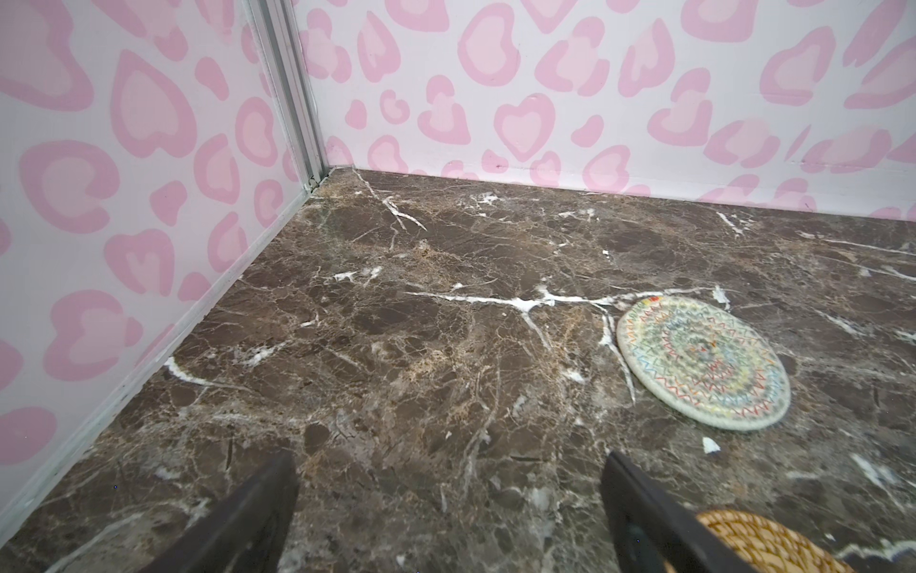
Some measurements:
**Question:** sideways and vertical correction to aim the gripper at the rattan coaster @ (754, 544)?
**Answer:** right by 15 centimetres, down by 9 centimetres

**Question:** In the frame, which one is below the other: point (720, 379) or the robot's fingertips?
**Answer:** the robot's fingertips

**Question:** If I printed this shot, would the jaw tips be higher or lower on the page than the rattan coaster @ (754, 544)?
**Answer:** higher

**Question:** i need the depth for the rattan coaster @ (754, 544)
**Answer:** 16 centimetres

